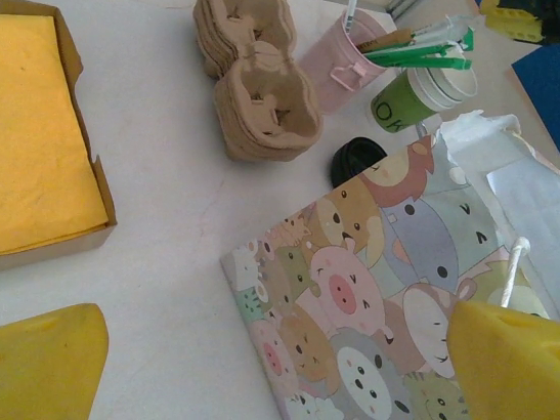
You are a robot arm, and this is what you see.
Prompt: how far left or right do the fingers have to go to be in line with the pink cup
Response: 8.1 cm right.

Prompt: By how much should the gripper move forward to bring its tips level with the pink cup?
Response: About 44.1 cm.

